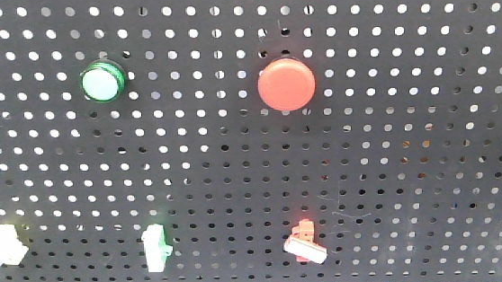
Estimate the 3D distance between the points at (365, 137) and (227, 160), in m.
0.110
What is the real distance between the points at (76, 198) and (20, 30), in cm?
14.6
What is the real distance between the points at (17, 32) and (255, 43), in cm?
16.1
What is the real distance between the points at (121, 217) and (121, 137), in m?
0.082
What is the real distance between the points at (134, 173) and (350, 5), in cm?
21.3
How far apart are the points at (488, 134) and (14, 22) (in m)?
0.355
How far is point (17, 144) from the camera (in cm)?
34.0
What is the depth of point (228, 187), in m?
0.362
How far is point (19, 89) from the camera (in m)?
0.319
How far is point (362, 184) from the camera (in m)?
0.365
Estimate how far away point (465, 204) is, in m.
0.377
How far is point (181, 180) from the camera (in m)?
0.358
